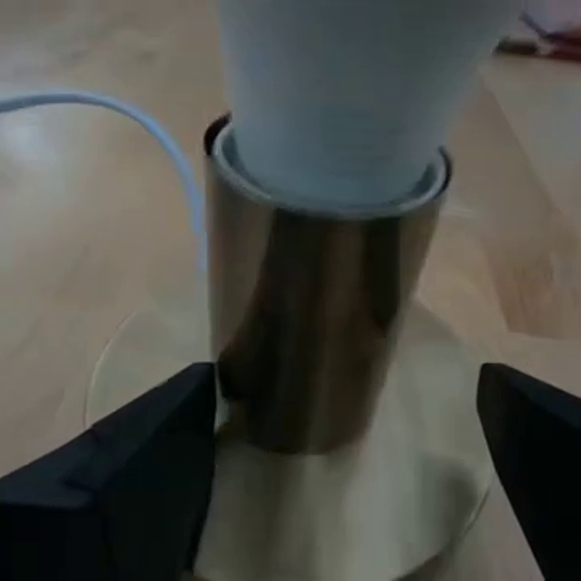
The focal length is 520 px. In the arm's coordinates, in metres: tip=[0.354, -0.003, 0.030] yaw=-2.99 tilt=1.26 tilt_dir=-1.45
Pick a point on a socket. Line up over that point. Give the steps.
Socket: pixel (321, 341)
Spot straight below the gripper: (349, 385)
Offset right in the picture ~ -0.008 m
Offset up in the picture ~ -0.004 m
Picture right, in the arm's axes = (cos(yaw), sin(yaw)) = (cos(-2.99), sin(-2.99)) = (-0.989, -0.151)
Picture up, in the arm's axes = (-sin(yaw), cos(yaw)) = (0.151, -0.989)
Move = offset right * picture right + offset up * picture up = -0.008 * (-0.989, -0.151) + (-0.004) * (0.151, -0.989) = (0.007, 0.005) m
Target = tip + move = (0.354, -0.003) + (0.007, 0.005) = (0.361, 0.002) m
Distance to move = sqrt(0.007**2 + 0.005**2) = 0.009 m
Already lined up (within 0.02 m)? 0.009 < 0.02, so yes
